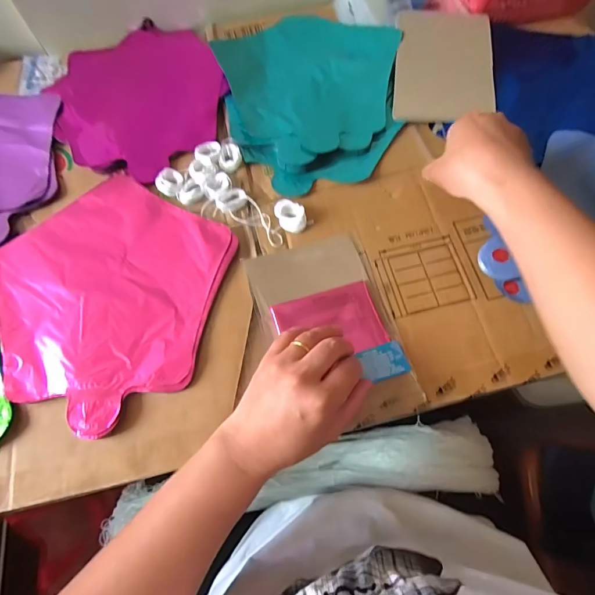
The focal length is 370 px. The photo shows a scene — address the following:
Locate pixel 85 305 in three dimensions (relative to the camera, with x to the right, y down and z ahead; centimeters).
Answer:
(-20.7, 0.8, 36.0)

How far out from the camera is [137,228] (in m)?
0.395

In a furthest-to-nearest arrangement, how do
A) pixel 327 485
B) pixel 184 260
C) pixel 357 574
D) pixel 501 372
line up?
pixel 327 485
pixel 184 260
pixel 501 372
pixel 357 574

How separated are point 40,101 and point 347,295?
18.82 inches

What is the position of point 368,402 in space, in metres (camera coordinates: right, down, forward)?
(0.063, 0.094, 0.329)

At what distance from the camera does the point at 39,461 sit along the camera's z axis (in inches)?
12.69

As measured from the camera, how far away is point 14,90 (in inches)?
20.04

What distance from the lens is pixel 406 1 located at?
57.9 cm

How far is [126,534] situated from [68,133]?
45.1cm

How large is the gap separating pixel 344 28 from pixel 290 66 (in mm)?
96

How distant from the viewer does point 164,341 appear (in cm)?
34.4

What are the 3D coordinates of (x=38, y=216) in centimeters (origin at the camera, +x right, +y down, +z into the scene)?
(-29.2, -9.2, 41.7)

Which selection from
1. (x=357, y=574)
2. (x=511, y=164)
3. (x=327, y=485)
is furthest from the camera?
(x=327, y=485)

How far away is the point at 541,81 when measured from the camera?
0.450 metres

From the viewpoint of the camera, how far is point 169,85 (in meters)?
0.492

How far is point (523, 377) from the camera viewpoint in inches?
13.06

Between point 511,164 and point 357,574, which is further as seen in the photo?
point 511,164

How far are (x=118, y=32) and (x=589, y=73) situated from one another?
25.03 inches

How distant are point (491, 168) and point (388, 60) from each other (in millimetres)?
264

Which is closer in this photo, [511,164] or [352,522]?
[511,164]

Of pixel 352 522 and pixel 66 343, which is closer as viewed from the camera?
pixel 66 343

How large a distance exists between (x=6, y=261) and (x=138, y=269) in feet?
0.471

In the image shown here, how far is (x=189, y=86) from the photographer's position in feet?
1.601
